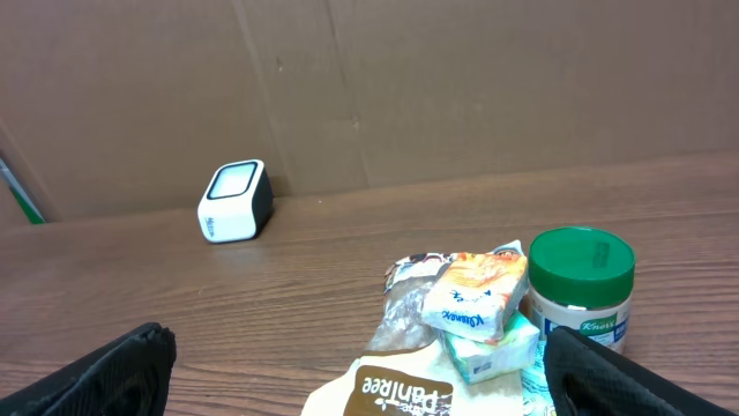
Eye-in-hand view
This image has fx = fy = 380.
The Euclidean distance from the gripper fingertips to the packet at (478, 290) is one hundred fifty-nine millimetres.
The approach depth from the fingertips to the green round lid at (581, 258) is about one hundred forty-seven millimetres.
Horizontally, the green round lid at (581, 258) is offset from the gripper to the right.
